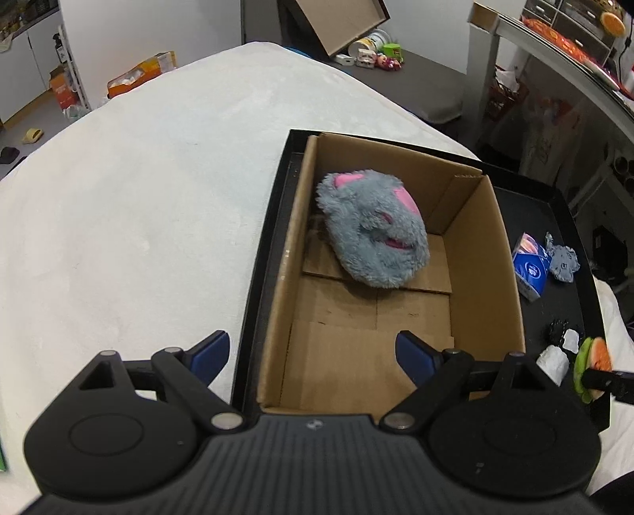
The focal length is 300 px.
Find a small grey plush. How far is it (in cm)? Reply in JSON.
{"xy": [375, 226], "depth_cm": 20.4}
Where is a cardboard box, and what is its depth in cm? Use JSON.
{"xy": [329, 358], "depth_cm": 21.6}
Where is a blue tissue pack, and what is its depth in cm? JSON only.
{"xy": [531, 260], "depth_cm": 26.6}
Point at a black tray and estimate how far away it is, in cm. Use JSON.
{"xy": [533, 208], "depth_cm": 33.8}
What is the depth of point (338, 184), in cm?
21.0
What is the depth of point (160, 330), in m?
0.225
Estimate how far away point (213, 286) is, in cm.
24.9
